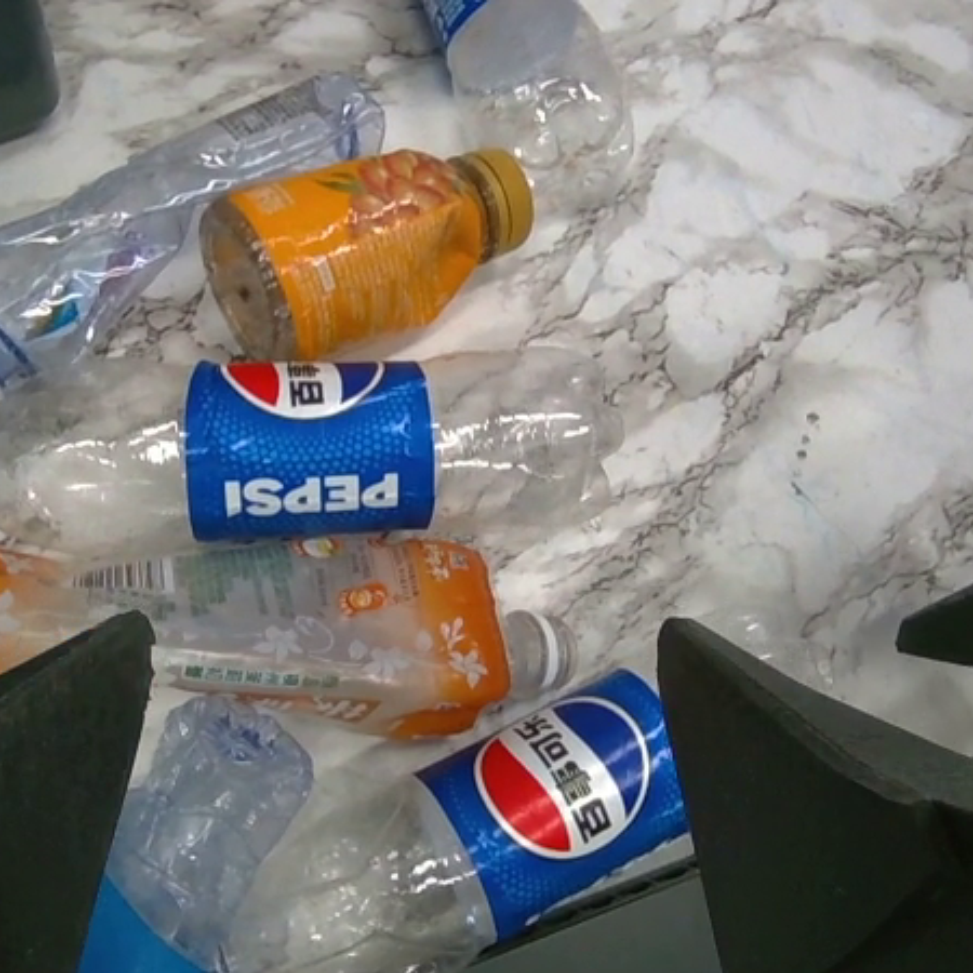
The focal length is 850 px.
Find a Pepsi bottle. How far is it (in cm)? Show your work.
Location: (383, 891)
Edge pixels: (387, 790), (466, 965)
Apparent span = sqrt((466 - 387)^2 + (965 - 790)^2) = 192 px
True span ≈ 5.6 cm
Depth = focal length * true span / apparent span = 850 * 5.6 / 192 = 24.8 cm
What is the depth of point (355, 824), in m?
0.265
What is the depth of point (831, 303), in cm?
39.0
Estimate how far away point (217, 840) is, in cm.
22.1
